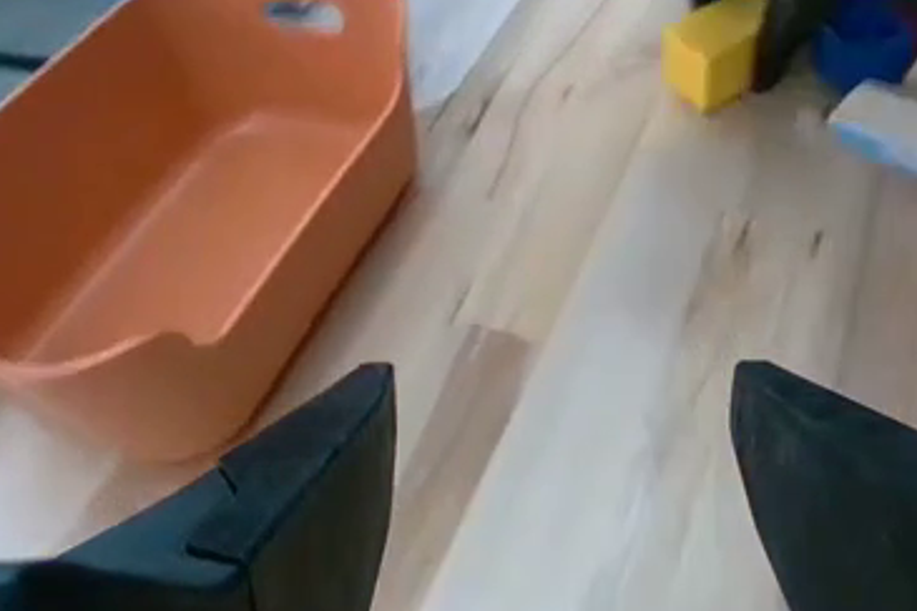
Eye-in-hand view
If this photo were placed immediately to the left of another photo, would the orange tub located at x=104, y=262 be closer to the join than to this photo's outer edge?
No.

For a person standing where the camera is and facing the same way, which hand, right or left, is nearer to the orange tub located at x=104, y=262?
Left.

